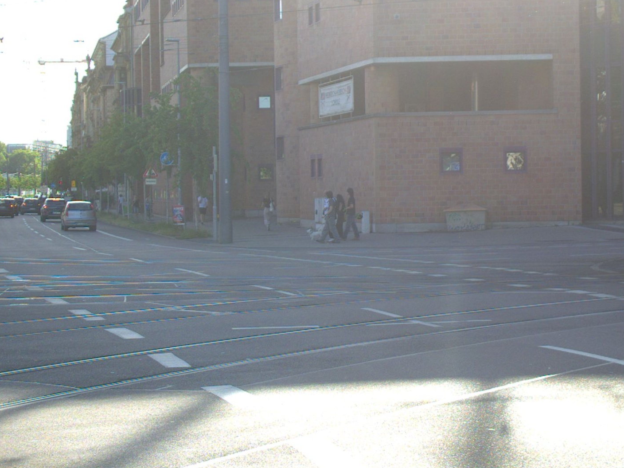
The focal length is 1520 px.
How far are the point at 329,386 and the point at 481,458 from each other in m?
3.48

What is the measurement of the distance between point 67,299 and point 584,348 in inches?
424

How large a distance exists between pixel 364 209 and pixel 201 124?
40.3 feet

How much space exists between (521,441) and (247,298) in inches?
535

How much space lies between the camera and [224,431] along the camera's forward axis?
10.1 metres

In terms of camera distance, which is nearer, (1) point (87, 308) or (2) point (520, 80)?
(1) point (87, 308)

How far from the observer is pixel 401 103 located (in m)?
58.6

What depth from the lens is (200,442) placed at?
9.58 meters

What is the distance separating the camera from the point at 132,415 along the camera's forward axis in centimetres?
1092

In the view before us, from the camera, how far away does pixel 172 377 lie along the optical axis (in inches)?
529

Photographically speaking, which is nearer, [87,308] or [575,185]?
[87,308]

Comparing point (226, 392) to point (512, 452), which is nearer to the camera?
point (512, 452)

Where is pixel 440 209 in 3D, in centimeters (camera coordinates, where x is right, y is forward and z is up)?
(483, 5715, 93)

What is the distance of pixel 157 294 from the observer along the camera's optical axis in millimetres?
23917

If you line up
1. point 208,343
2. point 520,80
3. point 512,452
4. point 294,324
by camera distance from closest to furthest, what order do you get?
point 512,452 → point 208,343 → point 294,324 → point 520,80

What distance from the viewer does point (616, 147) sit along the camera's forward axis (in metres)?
56.9

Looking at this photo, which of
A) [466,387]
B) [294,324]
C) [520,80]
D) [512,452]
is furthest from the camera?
[520,80]

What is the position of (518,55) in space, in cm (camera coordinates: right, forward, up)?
(772, 5676, 664)

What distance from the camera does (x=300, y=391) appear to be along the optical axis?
1186cm

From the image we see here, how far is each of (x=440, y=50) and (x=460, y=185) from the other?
16.7 ft

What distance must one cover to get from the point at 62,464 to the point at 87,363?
5880 millimetres

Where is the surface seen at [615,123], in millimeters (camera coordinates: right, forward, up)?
(11614, 57973, 4205)

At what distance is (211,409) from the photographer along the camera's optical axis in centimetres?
1106
